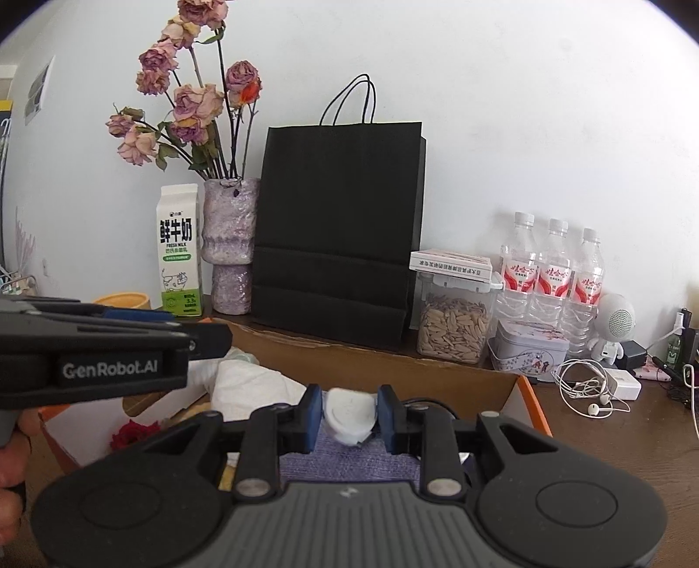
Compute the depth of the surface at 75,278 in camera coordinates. approx. 90.3cm
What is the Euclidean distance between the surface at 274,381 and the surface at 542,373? approx. 36.0cm
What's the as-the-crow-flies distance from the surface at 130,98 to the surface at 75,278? approx. 69.8cm
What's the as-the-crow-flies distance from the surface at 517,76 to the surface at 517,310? approx. 40.8cm
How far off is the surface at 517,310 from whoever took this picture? approx. 45.8cm
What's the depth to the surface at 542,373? approx. 39.1cm
